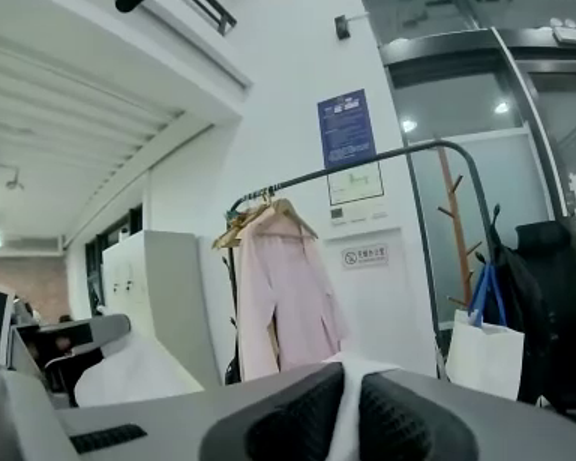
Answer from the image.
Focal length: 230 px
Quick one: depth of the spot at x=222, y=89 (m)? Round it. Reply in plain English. Its depth is about 1.5 meters.
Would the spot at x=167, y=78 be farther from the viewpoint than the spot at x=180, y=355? No
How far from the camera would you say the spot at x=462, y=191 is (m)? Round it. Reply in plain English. Roughly 1.2 meters.
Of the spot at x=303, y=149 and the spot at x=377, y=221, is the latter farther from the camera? No
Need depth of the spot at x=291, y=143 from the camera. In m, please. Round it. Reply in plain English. The depth is 1.4 meters.
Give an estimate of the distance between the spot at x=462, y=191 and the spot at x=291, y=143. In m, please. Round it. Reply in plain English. Roughly 1.1 meters in a straight line.
